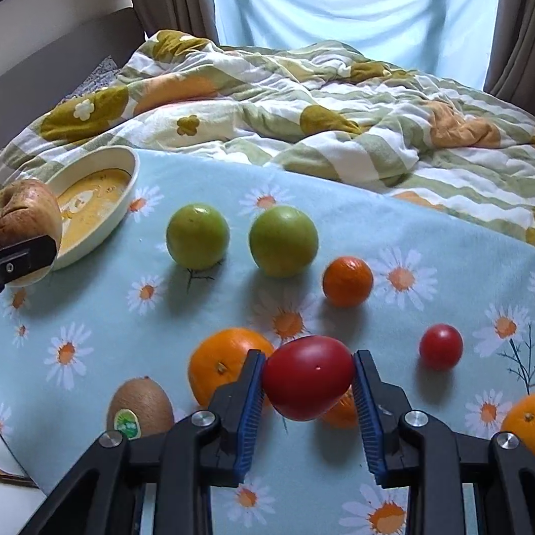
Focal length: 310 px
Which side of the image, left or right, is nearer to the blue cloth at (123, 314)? left
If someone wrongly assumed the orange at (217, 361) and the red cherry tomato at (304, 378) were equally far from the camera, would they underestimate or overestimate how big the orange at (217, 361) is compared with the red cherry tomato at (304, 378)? underestimate
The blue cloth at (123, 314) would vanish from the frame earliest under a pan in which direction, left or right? right
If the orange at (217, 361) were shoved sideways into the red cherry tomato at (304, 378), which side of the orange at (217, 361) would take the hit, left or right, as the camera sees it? right
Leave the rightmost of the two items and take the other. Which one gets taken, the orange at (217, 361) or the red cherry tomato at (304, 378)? the orange
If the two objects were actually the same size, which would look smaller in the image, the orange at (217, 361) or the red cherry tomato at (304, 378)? the orange
